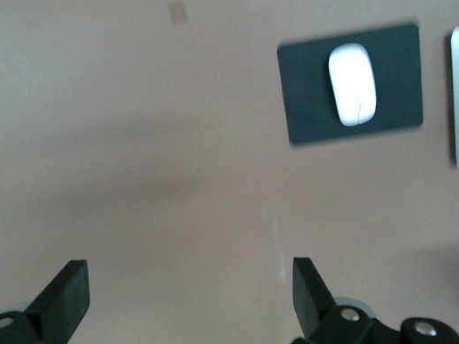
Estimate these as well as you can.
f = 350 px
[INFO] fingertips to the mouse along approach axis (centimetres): 35
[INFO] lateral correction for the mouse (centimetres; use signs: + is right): 21
